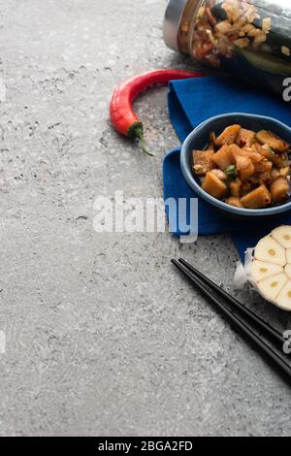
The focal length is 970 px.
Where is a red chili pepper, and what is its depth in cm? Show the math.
Position in the image: (129, 95)
Edges: (115, 129), (167, 70)
Size in pixels = √((167 - 115)² + (129 - 70)²) = 79 px
True size ≈ 5.8 cm
Depth = focal length · true size / size in pixels = 970 · 5.8 / 79 = 71.2 cm
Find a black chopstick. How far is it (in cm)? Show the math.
Position in the image: (239, 307)
Edges: (179, 258), (284, 342)
Size in pixels = √((284 - 179)² + (342 - 258)²) = 134 px
True size ≈ 8.4 cm
Depth = focal length · true size / size in pixels = 970 · 8.4 / 134 = 60.8 cm
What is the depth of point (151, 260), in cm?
65.0
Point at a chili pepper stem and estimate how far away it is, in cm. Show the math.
Position in the image: (139, 137)
Edges: (133, 124), (151, 156)
Size in pixels = √((151 - 133)² + (156 - 124)²) = 37 px
True size ≈ 2.7 cm
Depth = focal length · true size / size in pixels = 970 · 2.7 / 37 = 70.8 cm
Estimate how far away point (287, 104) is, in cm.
71.6
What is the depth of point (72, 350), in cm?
61.3
